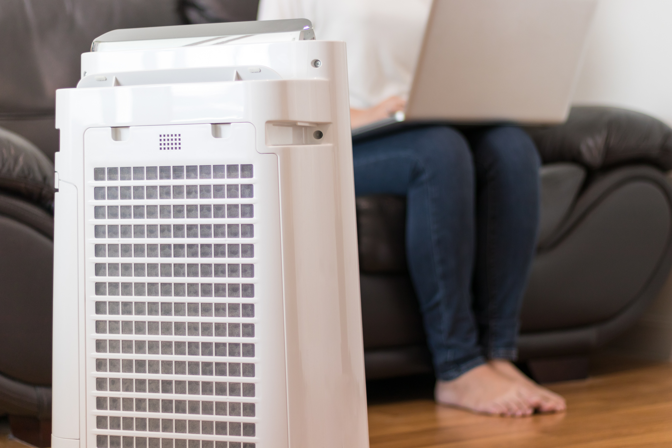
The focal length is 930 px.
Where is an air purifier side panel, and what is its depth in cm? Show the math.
Pixel: (66, 315)
Edge pixels: (66, 183), (66, 438)
Span in the image = 438 - 183 = 255 px
Physical span ≈ 32.9 cm
Depth = focal length · physical span / span in the image = 930 · 32.9 / 255 = 120.0 cm
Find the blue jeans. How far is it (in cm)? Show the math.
Pixel: (462, 232)
Edge pixels: (441, 126), (486, 359)
Span in the image = √((486 - 441)² + (359 - 126)²) = 237 px
Physical span ≈ 42.6 cm
Depth = focal length · physical span / span in the image = 930 · 42.6 / 237 = 167.2 cm
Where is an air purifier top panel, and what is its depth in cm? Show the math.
Pixel: (203, 35)
Edge pixels: (93, 43), (310, 29)
Span in the image = √((310 - 93)² + (43 - 29)²) = 217 px
Physical span ≈ 28.1 cm
Depth = focal length · physical span / span in the image = 930 · 28.1 / 217 = 120.4 cm
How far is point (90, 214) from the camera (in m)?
1.18
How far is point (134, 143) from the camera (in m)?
1.16
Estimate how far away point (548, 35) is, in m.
1.62
